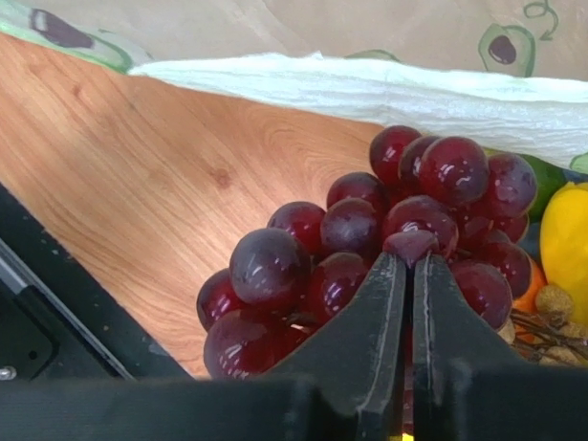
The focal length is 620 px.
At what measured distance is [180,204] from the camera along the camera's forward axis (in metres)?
0.466

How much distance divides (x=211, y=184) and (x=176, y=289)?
79 millimetres

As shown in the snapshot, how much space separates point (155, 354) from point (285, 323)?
337 millimetres

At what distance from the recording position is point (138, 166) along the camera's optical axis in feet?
1.561

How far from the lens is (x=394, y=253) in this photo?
0.141 m

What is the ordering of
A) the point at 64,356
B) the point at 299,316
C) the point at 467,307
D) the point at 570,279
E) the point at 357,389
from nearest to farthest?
the point at 357,389
the point at 467,307
the point at 299,316
the point at 570,279
the point at 64,356

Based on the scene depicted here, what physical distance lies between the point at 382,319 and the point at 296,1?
1.069 ft

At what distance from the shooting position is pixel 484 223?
0.536 feet

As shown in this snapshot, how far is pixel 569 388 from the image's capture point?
3.2 cm

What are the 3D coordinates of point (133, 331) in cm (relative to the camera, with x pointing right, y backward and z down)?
(-11.2, -47.4, 7.9)

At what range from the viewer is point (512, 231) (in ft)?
0.567

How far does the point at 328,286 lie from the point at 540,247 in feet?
0.831

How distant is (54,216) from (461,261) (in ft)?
1.312

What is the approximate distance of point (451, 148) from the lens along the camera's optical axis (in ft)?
0.523

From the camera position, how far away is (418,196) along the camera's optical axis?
16.1 cm

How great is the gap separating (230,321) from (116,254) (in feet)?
1.119

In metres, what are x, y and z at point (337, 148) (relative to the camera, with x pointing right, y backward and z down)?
(0.033, -0.441, -0.051)

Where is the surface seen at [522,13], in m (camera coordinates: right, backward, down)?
(0.158, -0.402, -0.143)

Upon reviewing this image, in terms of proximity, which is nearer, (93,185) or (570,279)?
(570,279)

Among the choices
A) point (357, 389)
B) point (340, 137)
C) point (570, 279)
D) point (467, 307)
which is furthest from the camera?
point (340, 137)

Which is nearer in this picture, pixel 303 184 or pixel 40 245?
pixel 303 184

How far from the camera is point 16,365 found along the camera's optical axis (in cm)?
47.6

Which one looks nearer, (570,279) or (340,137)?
(570,279)
